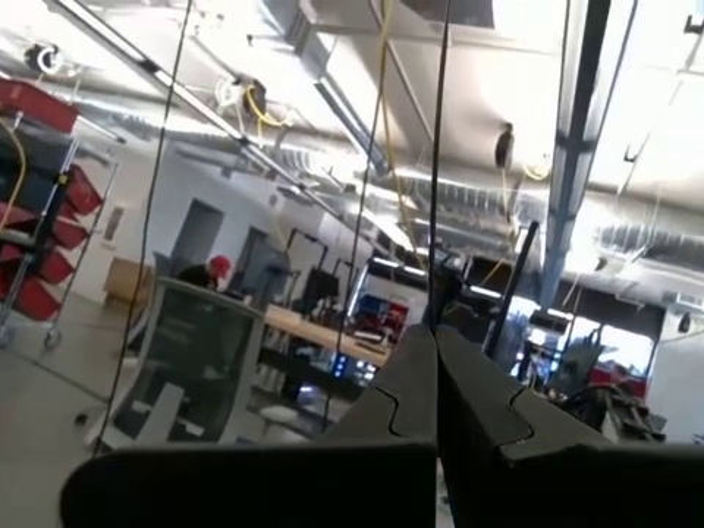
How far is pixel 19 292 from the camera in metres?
3.643

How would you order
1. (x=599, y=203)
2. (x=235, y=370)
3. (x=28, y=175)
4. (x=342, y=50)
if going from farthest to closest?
1. (x=599, y=203)
2. (x=342, y=50)
3. (x=28, y=175)
4. (x=235, y=370)

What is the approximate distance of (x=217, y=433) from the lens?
175.2 cm

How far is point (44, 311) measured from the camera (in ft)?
12.427

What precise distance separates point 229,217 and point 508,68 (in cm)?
318.8

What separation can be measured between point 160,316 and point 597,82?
1.922 m

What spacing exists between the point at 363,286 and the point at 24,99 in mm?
3128

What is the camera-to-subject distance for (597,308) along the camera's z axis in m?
4.677

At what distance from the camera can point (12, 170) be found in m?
2.288

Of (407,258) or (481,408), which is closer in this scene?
(481,408)

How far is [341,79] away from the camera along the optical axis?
3920 millimetres

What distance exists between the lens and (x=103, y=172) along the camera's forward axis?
399.3 cm

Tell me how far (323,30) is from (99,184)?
2171mm

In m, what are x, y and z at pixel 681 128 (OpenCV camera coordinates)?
(2.250, -0.929, 3.051)

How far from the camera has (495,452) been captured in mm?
59

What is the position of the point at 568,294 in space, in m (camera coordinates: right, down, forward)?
(2.264, 0.315, 4.784)

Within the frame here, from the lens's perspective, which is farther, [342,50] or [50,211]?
[342,50]

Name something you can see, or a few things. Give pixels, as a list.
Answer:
- thin black strip [431,242]
